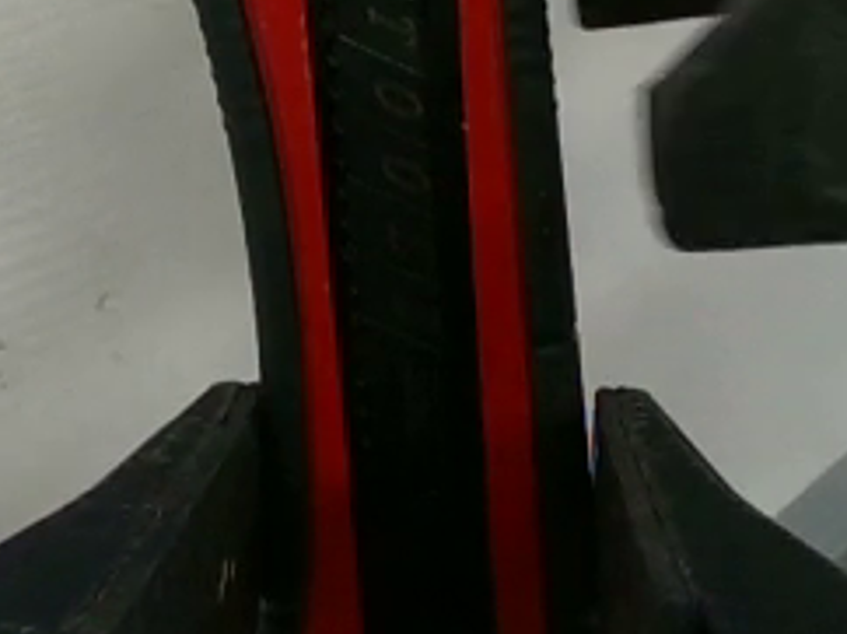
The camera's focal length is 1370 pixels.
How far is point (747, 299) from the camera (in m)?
0.33
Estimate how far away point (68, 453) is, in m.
0.24
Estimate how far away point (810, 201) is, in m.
0.10
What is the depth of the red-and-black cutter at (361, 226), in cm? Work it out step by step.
Real size ≈ 3.0 cm
Opposite edges: (247, 233), (561, 215)
Size in pixels = √((561 - 247)² + (233 - 215)²) = 315 px
Depth = focal length · real size / size in pixels = 1370 · 3.0 / 315 = 13.0 cm
